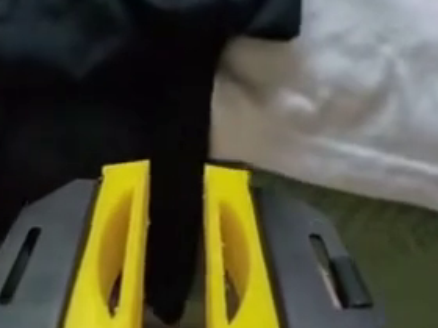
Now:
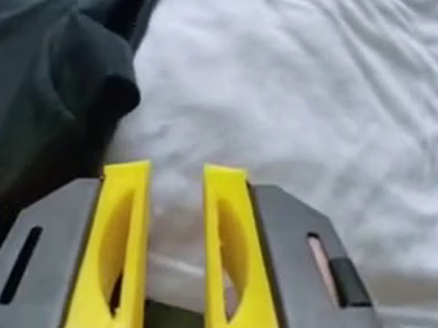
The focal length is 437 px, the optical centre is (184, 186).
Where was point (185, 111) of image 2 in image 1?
out of view
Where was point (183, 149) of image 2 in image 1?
[342, 30]
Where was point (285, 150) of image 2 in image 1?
out of view
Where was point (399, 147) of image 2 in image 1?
out of view
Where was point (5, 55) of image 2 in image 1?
out of view
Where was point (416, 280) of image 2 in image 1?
out of view
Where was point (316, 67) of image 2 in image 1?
out of view
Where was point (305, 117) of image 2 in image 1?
out of view
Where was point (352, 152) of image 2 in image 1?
out of view
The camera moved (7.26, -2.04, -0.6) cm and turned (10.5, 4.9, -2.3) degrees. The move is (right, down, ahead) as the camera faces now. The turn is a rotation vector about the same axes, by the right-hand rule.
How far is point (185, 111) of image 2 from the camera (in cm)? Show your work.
Match in image 1: out of view, so can't triangulate
Depth by eye ~ 26.2 cm
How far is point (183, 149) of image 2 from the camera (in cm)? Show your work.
Match in image 1: (342, 30)
Lens distortion: too large to triangulate
Depth by eye ~ 25.5 cm
